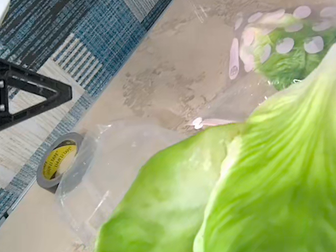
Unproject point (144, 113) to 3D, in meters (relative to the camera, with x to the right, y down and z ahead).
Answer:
(-0.039, -0.024, 0.645)

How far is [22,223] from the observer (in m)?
0.670

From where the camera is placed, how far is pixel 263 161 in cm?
10.6

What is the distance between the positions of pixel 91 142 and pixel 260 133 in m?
0.593

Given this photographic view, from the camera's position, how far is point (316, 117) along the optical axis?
11.4 cm

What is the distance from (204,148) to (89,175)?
539mm

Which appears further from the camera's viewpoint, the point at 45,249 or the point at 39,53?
the point at 39,53

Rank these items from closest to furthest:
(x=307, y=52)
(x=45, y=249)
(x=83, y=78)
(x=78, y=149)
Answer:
(x=307, y=52) → (x=45, y=249) → (x=78, y=149) → (x=83, y=78)

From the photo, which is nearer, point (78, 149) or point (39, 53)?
point (78, 149)

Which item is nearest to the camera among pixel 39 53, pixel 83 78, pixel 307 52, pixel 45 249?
pixel 307 52

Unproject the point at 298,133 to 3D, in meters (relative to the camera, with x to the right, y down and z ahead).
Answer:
(0.045, 0.002, 0.111)

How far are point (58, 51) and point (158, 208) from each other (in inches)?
27.60

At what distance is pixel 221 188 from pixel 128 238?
4.1 centimetres

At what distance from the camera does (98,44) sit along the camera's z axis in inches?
32.13

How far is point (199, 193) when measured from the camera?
120 mm

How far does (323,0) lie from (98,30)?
19.70 inches

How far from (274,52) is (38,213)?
497 millimetres

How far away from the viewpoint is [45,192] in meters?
0.683

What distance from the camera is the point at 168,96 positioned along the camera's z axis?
634mm

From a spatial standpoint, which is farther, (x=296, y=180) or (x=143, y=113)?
(x=143, y=113)

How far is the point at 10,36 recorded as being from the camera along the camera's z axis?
0.698m

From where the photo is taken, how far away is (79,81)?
0.812 metres

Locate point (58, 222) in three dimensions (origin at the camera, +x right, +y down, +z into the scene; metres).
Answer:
(-0.179, 0.150, 0.616)
